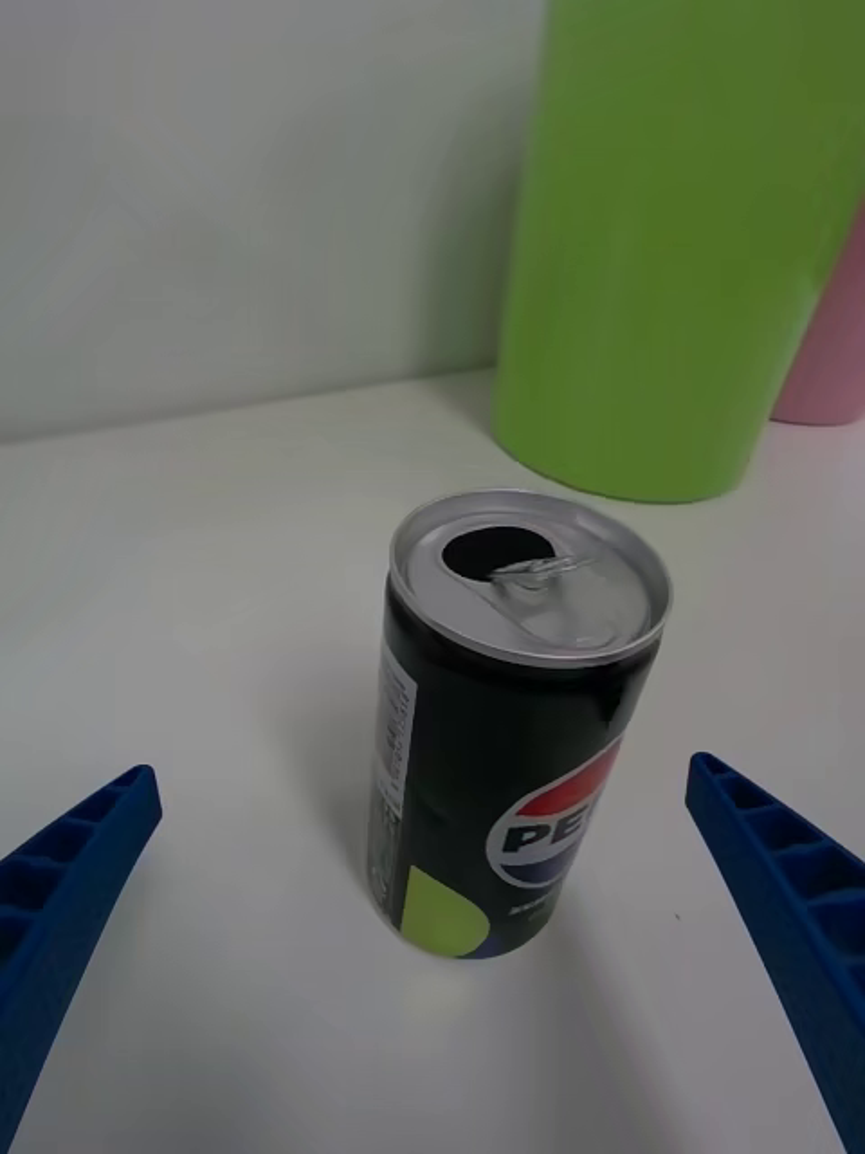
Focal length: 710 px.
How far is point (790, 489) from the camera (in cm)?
39.3
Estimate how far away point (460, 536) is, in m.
0.142
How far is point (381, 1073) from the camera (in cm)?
15.1
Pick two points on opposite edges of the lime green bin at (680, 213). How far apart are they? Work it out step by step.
Physical span ≈ 14.2 cm
Opposite edges: (520, 218), (832, 261)
Span in pixels = √((832 − 520)² + (261 − 218)²) = 315 px
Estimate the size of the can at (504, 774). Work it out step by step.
Physical span ≈ 11.1 cm
Opposite edges: (481, 956), (541, 495)
Span in pixels = √((541 − 481)² + (956 − 495)²) = 465 px
